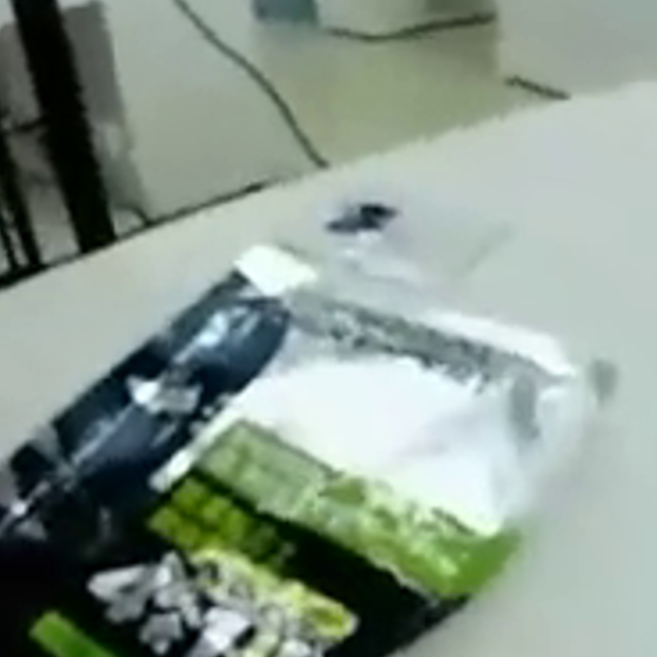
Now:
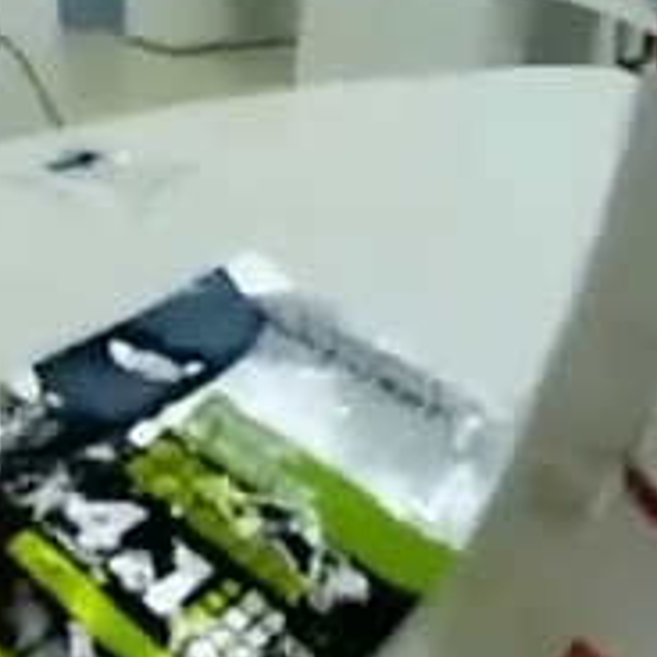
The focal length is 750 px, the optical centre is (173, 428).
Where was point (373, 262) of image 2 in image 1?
out of view
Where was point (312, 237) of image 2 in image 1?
out of view
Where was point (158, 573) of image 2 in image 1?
moved
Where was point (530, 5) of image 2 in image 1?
out of view
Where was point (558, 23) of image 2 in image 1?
out of view
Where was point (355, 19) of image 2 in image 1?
out of view
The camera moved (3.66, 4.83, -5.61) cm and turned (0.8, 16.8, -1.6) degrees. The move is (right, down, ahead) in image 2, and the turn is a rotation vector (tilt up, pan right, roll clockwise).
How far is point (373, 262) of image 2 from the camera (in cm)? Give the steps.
In image 1: out of view, so can't triangulate
Depth ≈ 28.0 cm
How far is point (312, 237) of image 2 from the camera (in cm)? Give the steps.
In image 1: out of view, so can't triangulate
Depth ≈ 29.2 cm
